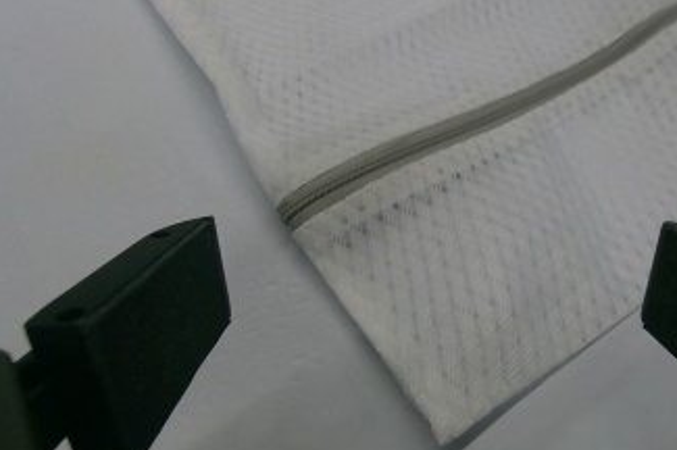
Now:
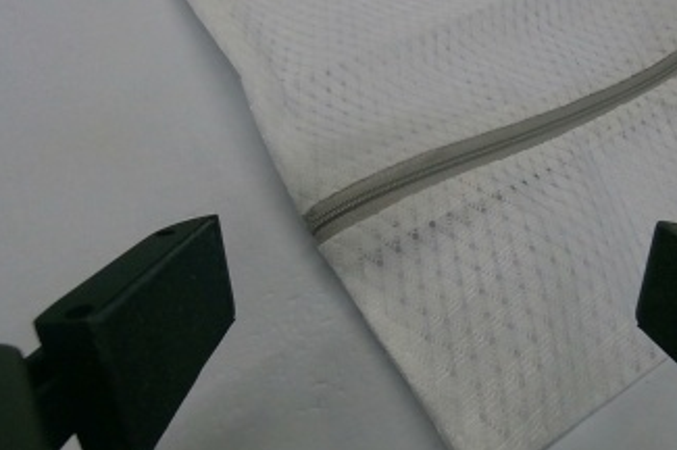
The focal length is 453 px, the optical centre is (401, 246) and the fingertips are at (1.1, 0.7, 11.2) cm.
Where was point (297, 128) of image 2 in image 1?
[270, 130]
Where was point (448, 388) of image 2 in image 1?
[412, 352]
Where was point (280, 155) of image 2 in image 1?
[254, 155]
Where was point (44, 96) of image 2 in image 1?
[43, 120]
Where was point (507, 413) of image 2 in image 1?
[467, 370]
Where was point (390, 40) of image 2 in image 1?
[357, 44]
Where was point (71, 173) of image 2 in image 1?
[69, 188]
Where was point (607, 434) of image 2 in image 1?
[568, 386]
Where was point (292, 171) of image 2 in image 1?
[265, 169]
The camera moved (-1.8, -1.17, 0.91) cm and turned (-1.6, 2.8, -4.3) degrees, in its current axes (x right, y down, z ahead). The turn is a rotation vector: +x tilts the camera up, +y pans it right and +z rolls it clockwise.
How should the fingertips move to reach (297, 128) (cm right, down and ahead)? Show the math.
In image 1: (270, 130)
Lens distortion: small
With the camera's turn undone = (270, 130) rotated by (1.6, -2.8, 4.3) degrees = (254, 104)
Disparity in x = 254 - 297 = -43 px
Pixels from centre = 254 - 401 = -147 px
Depth = (focal length * move right - pixels from centre * move ahead) / disparity = (453 * (-1.8) - (-147) * 0.91) / (-43) = (-815.4 - (-133.77)) / (-43) = -681.63 / (-43) = 15.9 cm
Right of the camera = (x - centre x) * depth / focal length = (297 - 401) * 15.9 / 453 = -3.7 cm
Down from the camera = (y - centre y) * depth / focal length = (128 - 246) * 15.9 / 453 = -4.1 cm
From the fingertips = (right, down, depth) - fingertips = (-3.7, -4.1, 15.9) - (1.1, 0.7, 11.2) = (-4.8, -4.8, 4.7) cm
Between the fingers? no
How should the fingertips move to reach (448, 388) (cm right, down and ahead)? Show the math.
In image 1: (412, 352)
Lens distortion: small
With the camera's turn undone = (412, 352) rotated by (1.6, -2.8, 4.3) degrees = (382, 338)
Disparity in x = 382 - 448 = -66 px
Pixels from centre = 382 - 401 = -19 px
Depth = (focal length * move right - pixels from centre * move ahead) / disparity = (453 * (-1.8) - (-19) * 0.91) / (-66) = (-815.4 - (-17.29)) / (-66) = -798.11 / (-66) = 12.1 cm
Right of the camera = (x - centre x) * depth / focal length = (448 - 401) * 12.1 / 453 = 1.3 cm
Down from the camera = (y - centre y) * depth / focal length = (388 - 246) * 12.1 / 453 = 3.8 cm
From the fingertips = (right, down, depth) - fingertips = (1.3, 3.8, 12.1) - (1.1, 0.7, 11.2) = (0.2, 3.1, 0.9) cm
Between the fingers? no
